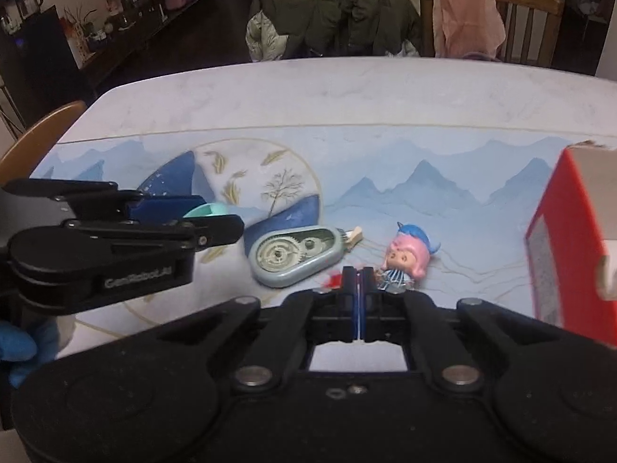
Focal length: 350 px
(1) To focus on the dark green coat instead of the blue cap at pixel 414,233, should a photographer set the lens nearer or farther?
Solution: farther
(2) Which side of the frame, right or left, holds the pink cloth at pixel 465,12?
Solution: right
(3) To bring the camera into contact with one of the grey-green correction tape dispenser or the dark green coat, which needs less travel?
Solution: the grey-green correction tape dispenser
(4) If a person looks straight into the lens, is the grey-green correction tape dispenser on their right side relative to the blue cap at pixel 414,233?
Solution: yes
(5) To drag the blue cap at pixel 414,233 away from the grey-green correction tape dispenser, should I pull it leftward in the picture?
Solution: no
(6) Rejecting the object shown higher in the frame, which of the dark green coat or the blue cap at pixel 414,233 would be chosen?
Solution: the blue cap
